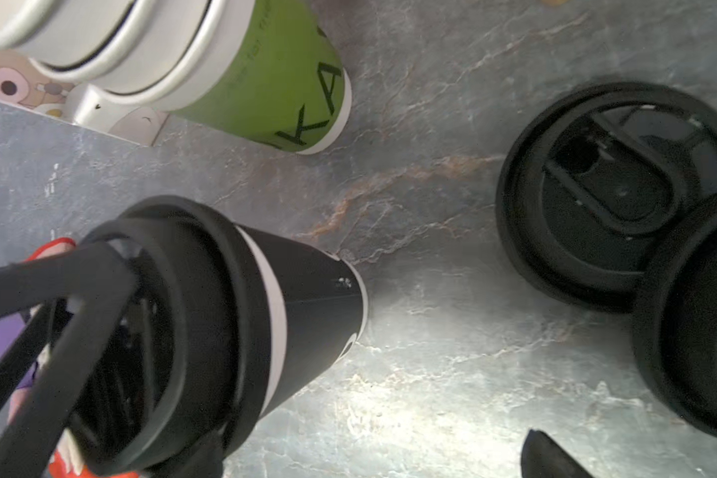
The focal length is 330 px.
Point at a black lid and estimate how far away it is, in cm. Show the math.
Pixel: (630, 150)
Opposite edges: (538, 118), (663, 234)
Size in the image = √((663 - 538)² + (234 - 118)²) = 171 px
Physical size ≈ 6.4 cm
Distance = focal length · physical size / size in the image = 330 · 6.4 / 171 = 12.4 cm
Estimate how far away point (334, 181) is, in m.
0.212
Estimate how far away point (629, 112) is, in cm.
12.5
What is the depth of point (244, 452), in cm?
23.6
